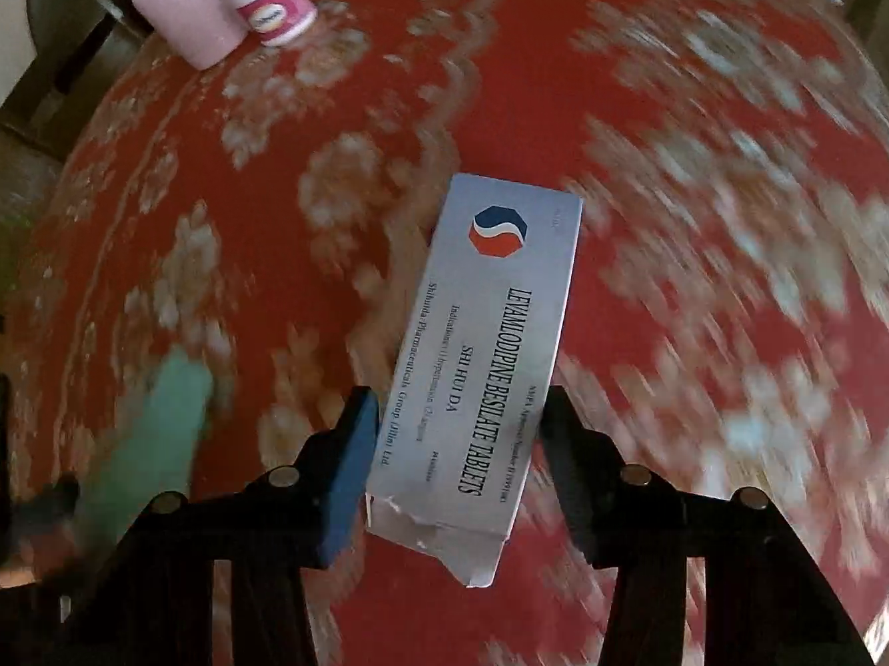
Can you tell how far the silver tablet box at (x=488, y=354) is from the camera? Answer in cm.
Approx. 10.9 centimeters

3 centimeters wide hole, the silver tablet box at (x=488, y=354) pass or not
No

